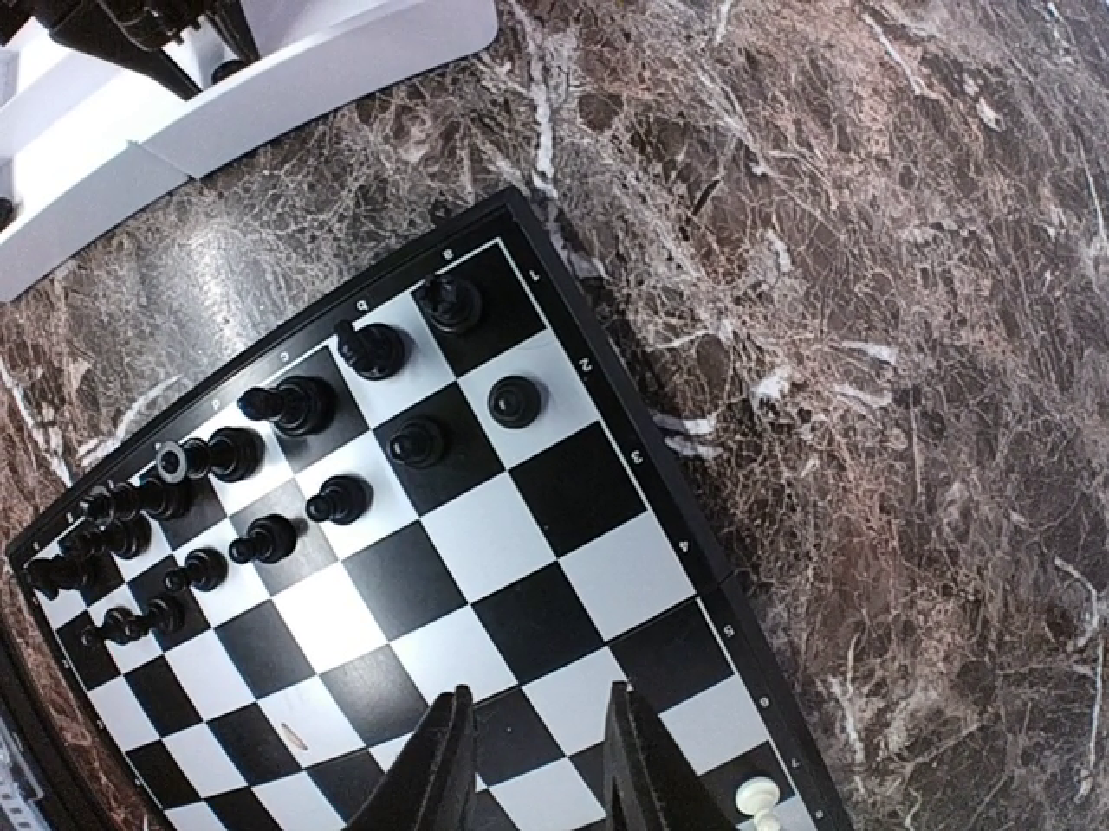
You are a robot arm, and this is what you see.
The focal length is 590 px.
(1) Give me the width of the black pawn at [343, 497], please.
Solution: 15 mm, roughly.
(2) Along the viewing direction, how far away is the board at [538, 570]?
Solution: It's 179 mm away.
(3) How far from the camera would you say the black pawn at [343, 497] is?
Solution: It's 173 mm away.
